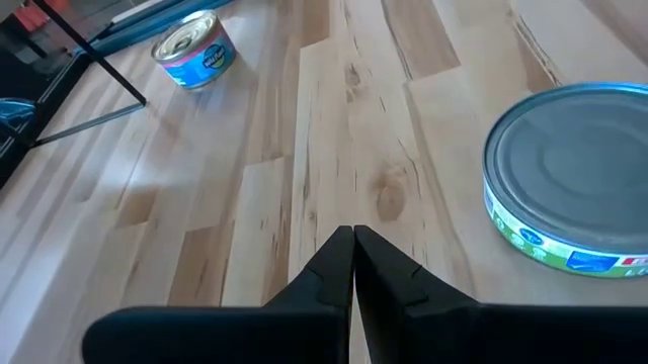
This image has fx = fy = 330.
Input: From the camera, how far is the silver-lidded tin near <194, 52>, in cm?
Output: around 33.9 cm
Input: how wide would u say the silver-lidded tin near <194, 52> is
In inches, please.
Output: around 3.0 in
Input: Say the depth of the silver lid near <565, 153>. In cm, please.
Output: around 14.1 cm
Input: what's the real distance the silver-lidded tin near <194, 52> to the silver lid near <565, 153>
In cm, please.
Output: around 33.5 cm
